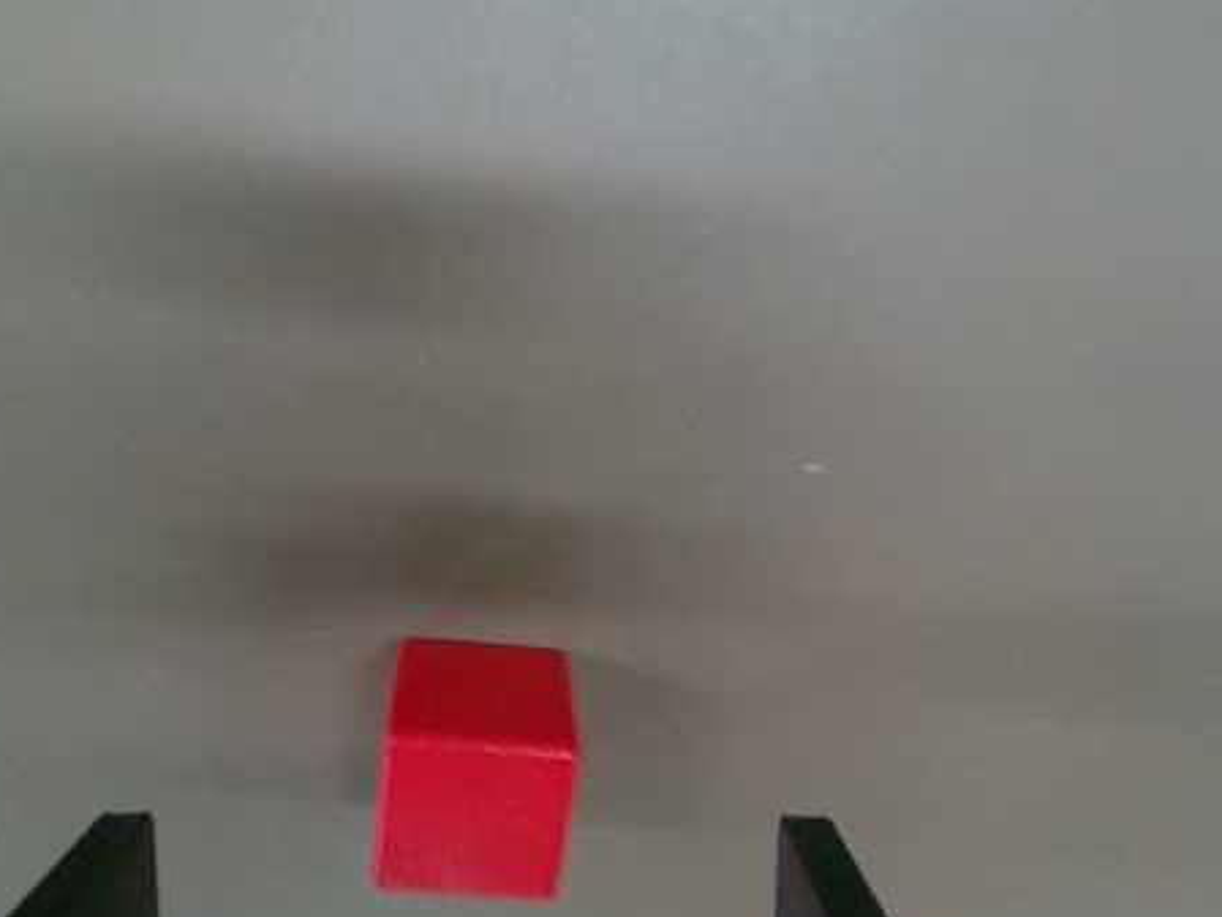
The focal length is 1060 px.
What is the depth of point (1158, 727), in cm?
33.0
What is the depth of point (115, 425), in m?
0.278
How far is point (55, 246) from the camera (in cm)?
26.2
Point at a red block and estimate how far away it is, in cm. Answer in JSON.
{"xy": [477, 771], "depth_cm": 26.4}
